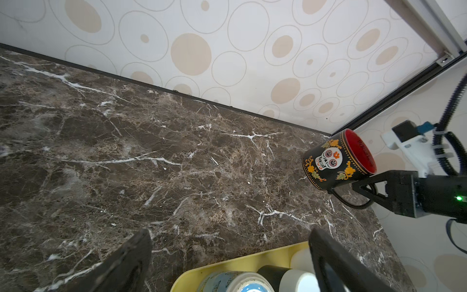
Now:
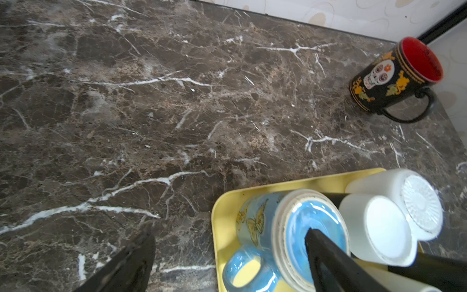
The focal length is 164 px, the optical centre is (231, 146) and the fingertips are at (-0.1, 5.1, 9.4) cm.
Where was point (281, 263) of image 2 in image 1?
out of view
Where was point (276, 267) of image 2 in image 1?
out of view
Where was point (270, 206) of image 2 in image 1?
[221, 289]
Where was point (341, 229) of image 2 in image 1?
out of view
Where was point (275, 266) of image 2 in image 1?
out of view
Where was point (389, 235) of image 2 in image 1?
out of view
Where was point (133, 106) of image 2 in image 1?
[106, 183]
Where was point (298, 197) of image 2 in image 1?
[242, 281]
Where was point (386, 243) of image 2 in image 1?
out of view
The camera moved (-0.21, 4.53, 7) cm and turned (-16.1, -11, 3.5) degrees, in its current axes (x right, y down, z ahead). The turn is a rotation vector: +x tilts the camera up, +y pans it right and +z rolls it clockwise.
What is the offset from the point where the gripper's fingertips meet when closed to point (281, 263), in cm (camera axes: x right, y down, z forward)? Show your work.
Same point in image 1: out of view, so can't triangulate
Depth ~ 13.7 cm
Right of the camera ~ 4.1 cm
Down from the camera ~ 9.2 cm
From the fingertips = (right, down, depth) - fingertips = (4.1, 9.2, 13.7) - (-0.1, 5.1, 9.4) = (4.2, 4.1, 4.3) cm
Between the fingers? no
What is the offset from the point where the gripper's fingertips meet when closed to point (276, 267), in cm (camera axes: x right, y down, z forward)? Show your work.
Same point in image 1: out of view, so can't triangulate
Depth ~ 13.9 cm
Right of the camera ~ 3.8 cm
Down from the camera ~ 9.7 cm
From the fingertips = (right, down, depth) - fingertips = (3.8, 9.7, 13.9) - (-0.1, 5.1, 9.4) = (3.9, 4.6, 4.5) cm
Between the fingers? no
